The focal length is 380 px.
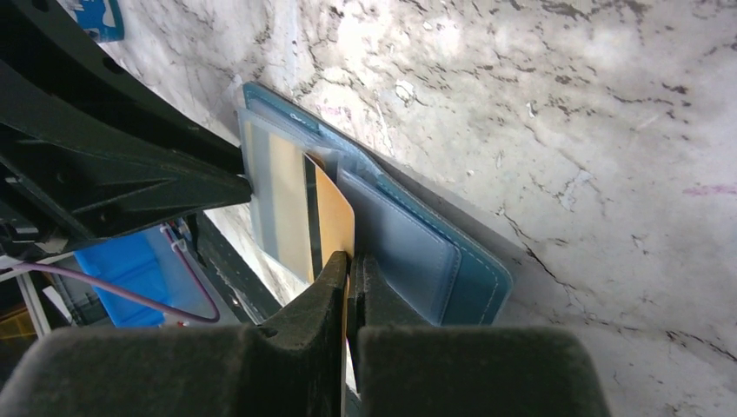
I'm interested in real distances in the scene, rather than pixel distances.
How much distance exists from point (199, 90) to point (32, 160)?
0.115 m

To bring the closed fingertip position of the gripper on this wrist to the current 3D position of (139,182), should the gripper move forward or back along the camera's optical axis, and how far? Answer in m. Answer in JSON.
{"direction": "forward", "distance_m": 0.030}

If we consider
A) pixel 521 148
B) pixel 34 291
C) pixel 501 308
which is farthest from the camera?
pixel 34 291

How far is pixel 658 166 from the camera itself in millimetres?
79

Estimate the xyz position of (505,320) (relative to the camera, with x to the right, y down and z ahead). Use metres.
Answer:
(0.046, 0.037, 0.128)

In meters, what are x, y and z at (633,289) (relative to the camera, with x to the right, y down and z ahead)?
(0.065, 0.020, 0.093)

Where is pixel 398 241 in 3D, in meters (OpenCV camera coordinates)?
(0.010, 0.011, 0.141)

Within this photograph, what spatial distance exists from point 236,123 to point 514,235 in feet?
0.582

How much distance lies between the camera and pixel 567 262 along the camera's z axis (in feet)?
0.337

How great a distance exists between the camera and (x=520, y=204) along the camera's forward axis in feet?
0.350

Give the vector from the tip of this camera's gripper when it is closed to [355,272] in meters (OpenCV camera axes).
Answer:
(0.002, 0.001, -0.028)

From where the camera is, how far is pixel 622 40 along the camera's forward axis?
7.5 centimetres

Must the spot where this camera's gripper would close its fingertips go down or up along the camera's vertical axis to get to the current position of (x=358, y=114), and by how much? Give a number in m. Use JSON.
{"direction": "up", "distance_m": 0.055}

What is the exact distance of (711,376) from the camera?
0.286ft

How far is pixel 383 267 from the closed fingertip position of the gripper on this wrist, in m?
0.013

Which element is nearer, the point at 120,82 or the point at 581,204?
the point at 581,204

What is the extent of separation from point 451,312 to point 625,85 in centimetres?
8.8

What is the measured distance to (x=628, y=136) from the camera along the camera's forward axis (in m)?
0.080

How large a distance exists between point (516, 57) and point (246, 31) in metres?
0.136

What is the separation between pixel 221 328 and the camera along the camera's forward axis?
3.4cm

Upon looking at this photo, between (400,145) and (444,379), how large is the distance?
0.108 metres

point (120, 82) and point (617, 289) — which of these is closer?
point (617, 289)

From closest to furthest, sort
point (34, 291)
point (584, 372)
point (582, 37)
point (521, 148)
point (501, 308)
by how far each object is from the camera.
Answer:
point (584, 372) < point (582, 37) < point (521, 148) < point (501, 308) < point (34, 291)

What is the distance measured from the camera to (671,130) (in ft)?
0.245

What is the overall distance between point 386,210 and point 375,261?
22mm

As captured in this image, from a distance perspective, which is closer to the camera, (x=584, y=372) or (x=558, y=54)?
(x=584, y=372)

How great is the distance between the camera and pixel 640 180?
0.082 meters
